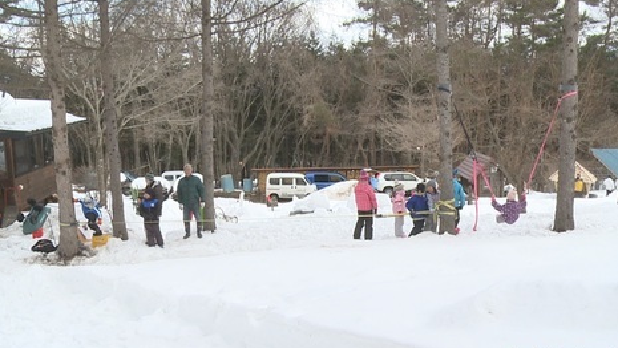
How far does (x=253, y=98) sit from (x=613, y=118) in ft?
83.1

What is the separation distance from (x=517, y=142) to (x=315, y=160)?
22188mm

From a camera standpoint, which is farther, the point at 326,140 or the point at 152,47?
the point at 326,140

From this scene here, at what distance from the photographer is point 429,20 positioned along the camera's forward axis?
28.3 metres

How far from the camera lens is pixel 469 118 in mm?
29938

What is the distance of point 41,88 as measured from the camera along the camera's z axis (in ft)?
42.0

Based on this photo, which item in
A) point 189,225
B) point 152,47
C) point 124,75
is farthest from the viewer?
point 124,75

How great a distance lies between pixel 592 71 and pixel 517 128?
17.4 feet

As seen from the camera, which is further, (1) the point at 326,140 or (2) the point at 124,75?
(1) the point at 326,140

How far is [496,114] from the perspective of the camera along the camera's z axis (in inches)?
1146

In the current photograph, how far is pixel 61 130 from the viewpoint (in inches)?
385

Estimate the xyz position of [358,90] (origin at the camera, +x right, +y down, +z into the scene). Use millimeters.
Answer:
(3833, -6443, 41502)

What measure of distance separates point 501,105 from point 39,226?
25804mm

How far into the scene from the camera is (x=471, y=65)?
28508mm

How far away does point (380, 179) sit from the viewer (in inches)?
1169

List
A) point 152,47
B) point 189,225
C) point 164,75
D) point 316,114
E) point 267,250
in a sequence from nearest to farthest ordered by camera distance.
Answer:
point 267,250, point 189,225, point 152,47, point 164,75, point 316,114

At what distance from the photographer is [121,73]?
2064 centimetres

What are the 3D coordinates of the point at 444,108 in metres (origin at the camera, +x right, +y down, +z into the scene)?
(2.55, -1.24, 10.01)

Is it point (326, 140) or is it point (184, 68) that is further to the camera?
point (326, 140)

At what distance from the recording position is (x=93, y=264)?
9.19 metres

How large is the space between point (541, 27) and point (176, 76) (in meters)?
20.2

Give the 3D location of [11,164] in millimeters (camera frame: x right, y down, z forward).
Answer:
(-8588, -286, 15726)

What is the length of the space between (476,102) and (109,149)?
68.9ft
